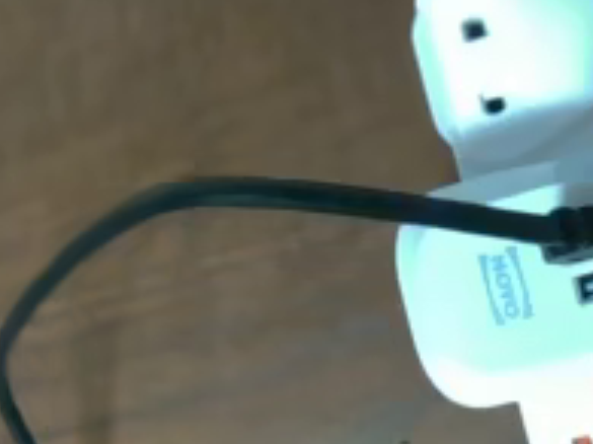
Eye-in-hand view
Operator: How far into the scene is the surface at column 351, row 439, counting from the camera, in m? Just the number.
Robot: 0.278
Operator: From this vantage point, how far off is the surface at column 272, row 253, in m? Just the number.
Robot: 0.289
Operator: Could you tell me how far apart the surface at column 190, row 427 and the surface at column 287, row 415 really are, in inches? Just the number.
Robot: 1.2
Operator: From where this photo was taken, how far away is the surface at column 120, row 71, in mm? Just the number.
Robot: 307
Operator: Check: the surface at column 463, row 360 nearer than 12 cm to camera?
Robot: no
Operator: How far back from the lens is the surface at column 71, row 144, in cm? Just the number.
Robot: 31.1
